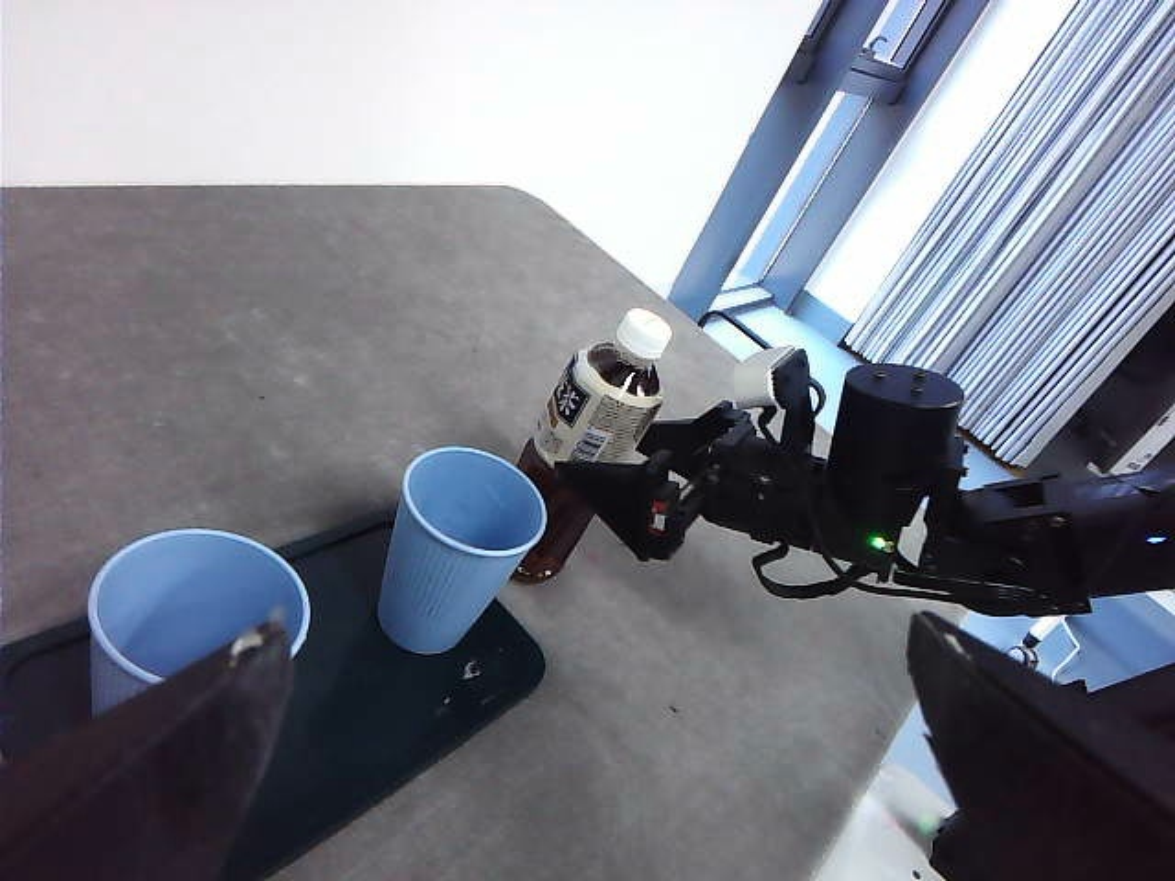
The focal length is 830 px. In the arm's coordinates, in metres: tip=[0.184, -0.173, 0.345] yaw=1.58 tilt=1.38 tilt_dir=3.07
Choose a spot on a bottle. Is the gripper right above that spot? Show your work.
Bottle: pixel (592, 424)
Where the gripper would land: below the picture
Error right in the picture ≈ 0.058 m
Error up in the picture ≈ 0.356 m
Picture right, in the arm's axes = (cos(yaw), sin(yaw)) = (cos(1.58), sin(1.58)) = (-0.009, 1.000)
Picture up, in the arm's axes = (-sin(yaw), cos(yaw)) = (-1.000, -0.009)
Move = error right × picture right + error up × picture up = 0.058 × (-0.009, 1.000) + 0.356 × (-1.000, -0.009) = (-0.357, 0.055) m
Goal = tip + move = (0.184, -0.173) + (-0.357, 0.055) = (-0.173, -0.118) m
Distance to move = √((-0.357)² + 0.055²) = 0.361 m
Lined up (within 0.02 m)? 0.361 ≥ 0.02, so no
